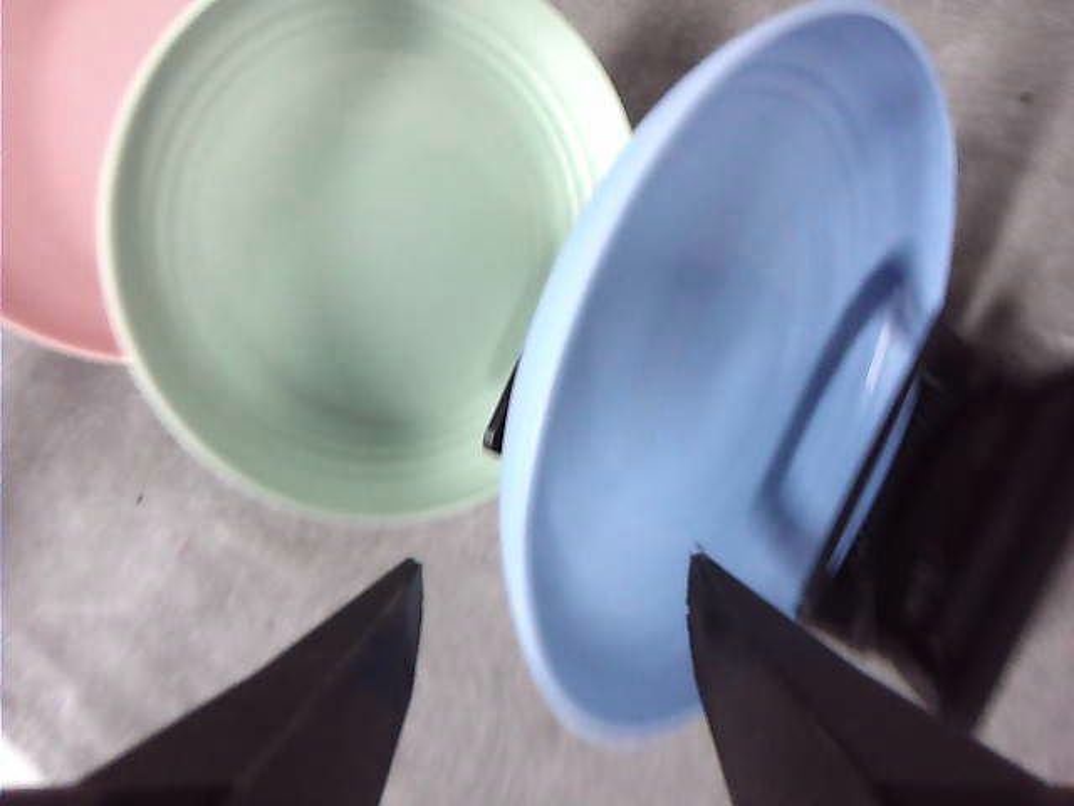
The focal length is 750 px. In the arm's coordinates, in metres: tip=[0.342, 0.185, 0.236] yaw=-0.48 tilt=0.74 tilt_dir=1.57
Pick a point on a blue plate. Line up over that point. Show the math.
Blue plate: pixel (744, 301)
Going straight down, the gripper lands at: (741, 600)
Gap right in the image ≈ 0.022 m
Gap up in the image ≈ 0.080 m
Image right, in the arm's axes = (cos(yaw), sin(yaw)) = (cos(-0.48), sin(-0.48)) = (0.887, -0.462)
Image up, in the arm's axes = (-sin(yaw), cos(yaw)) = (0.462, 0.887)
Move = gap right * image right + gap up * image up = 0.022 * (0.887, -0.462) + 0.080 * (0.462, 0.887) = (0.056, 0.061) m
Goal = tip + move = (0.342, 0.185) + (0.056, 0.061) = (0.398, 0.246) m
Distance to move = sqrt(0.056^2 + 0.061^2) = 0.083 m
Lined up to begin with (within 0.02 m)? 0.083 >= 0.02, so no
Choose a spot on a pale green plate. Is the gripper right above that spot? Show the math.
Pale green plate: pixel (348, 183)
Going straight down, the gripper lands at: (741, 600)
Gap right in the image ≈ -0.116 m
Gap up in the image ≈ 0.144 m
Image right, in the arm's axes = (cos(yaw), sin(yaw)) = (cos(-0.48), sin(-0.48)) = (0.887, -0.462)
Image up, in the arm's axes = (-sin(yaw), cos(yaw)) = (0.462, 0.887)
Move = gap right * image right + gap up * image up = -0.116 * (0.887, -0.462) + 0.144 * (0.462, 0.887) = (-0.036, 0.181) m
Goal = tip + move = (0.342, 0.185) + (-0.036, 0.181) = (0.306, 0.366) m
Distance to move = sqrt((-0.036)^2 + 0.181^2) = 0.185 m
Lined up (within 0.02 m)? 0.185 >= 0.02, so no
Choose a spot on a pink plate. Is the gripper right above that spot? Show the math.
Pink plate: pixel (72, 51)
Going straight down, the gripper lands at: (741, 600)
Gap right in the image ≈ -0.250 m
Gap up in the image ≈ 0.225 m
Image right, in the arm's axes = (cos(yaw), sin(yaw)) = (cos(-0.48), sin(-0.48)) = (0.887, -0.462)
Image up, in the arm's axes = (-sin(yaw), cos(yaw)) = (0.462, 0.887)
Move = gap right * image right + gap up * image up = -0.250 * (0.887, -0.462) + 0.225 * (0.462, 0.887) = (-0.118, 0.315) m
Goal = tip + move = (0.342, 0.185) + (-0.118, 0.315) = (0.224, 0.500) m
Distance to move = sqrt((-0.118)^2 + 0.315^2) = 0.336 m
Lined up (within 0.02 m)? 0.336 >= 0.02, so no
